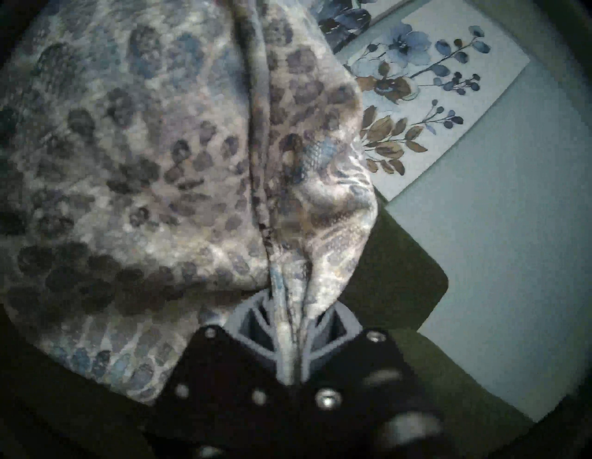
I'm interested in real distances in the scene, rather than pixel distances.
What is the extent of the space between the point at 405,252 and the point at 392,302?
138mm

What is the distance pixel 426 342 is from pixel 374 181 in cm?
69.8

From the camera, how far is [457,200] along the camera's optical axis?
0.864 metres

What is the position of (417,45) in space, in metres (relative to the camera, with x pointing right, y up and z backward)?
(0.597, 0.865, -0.895)

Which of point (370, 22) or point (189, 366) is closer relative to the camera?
point (189, 366)

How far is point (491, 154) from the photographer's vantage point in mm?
834

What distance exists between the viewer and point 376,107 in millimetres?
927

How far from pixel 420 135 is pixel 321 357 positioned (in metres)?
1.064

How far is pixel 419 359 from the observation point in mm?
283

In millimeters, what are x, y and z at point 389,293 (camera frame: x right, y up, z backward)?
(229, -153, -512)

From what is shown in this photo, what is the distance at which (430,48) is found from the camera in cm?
88.1

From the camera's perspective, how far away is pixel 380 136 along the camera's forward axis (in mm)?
919

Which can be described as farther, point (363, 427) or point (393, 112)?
point (393, 112)

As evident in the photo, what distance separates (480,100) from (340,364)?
128.7cm

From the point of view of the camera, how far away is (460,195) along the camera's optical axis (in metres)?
0.861

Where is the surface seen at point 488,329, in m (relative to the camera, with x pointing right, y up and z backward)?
(0.843, -0.440, -0.810)

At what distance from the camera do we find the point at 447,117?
86.3 cm

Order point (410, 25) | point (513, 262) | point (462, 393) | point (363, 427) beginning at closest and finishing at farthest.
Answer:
point (363, 427)
point (462, 393)
point (513, 262)
point (410, 25)

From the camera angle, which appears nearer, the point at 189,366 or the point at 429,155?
the point at 189,366

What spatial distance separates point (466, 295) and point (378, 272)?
2.081 feet

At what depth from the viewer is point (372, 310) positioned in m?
0.490

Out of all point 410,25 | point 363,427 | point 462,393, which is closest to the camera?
point 363,427

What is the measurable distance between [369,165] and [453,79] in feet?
1.919
